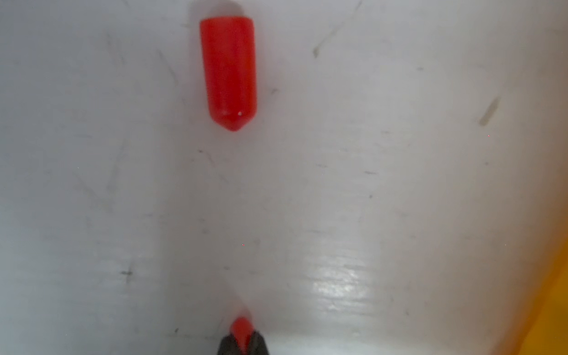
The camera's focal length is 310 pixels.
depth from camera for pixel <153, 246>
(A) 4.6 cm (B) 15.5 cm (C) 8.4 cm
C
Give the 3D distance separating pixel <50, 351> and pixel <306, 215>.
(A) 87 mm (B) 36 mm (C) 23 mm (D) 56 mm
A
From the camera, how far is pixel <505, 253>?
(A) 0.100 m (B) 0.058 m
A
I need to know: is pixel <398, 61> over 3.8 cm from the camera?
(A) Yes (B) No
A
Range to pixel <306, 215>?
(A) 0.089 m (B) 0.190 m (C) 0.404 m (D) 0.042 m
A
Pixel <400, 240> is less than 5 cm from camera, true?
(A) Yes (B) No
B
